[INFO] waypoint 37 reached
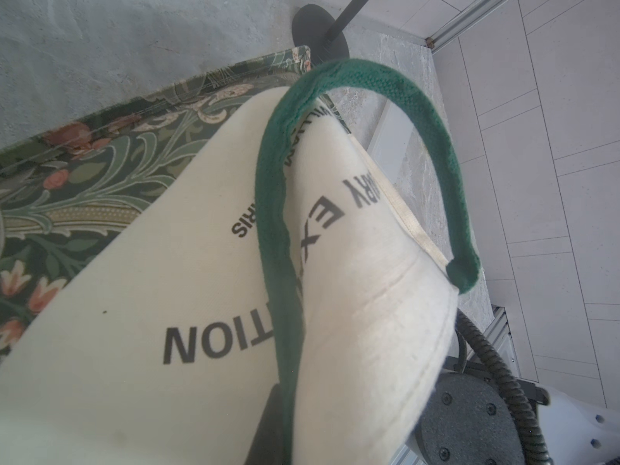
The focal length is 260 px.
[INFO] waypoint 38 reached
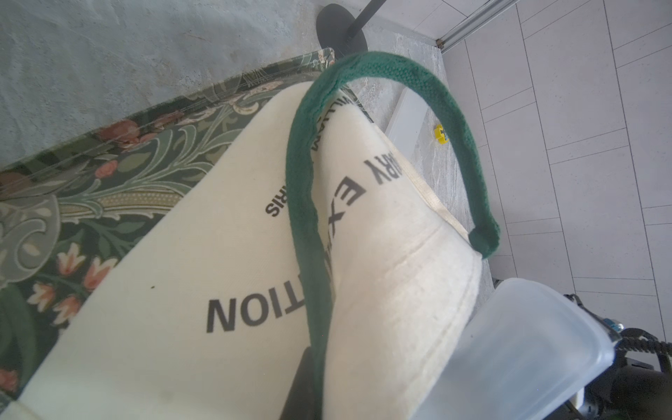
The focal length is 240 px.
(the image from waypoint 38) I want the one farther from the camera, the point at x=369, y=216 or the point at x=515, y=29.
the point at x=515, y=29
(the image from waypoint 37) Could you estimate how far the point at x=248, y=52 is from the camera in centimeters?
35.6cm
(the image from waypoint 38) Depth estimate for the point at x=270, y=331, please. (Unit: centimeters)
11.1cm
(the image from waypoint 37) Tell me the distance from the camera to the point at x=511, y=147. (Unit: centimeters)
71.7cm
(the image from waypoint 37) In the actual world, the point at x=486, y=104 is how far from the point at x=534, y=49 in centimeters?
12.4cm
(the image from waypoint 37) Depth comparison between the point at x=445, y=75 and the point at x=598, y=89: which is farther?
the point at x=445, y=75
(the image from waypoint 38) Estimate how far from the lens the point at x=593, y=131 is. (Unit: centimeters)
56.1cm
